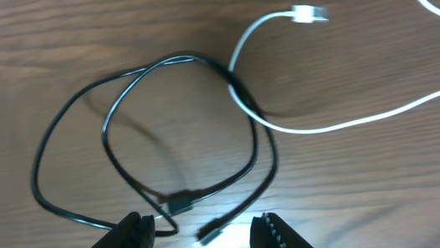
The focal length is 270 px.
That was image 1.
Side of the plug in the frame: right.
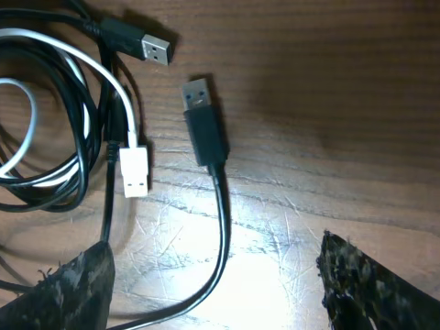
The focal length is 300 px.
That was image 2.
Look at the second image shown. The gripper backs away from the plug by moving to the right.
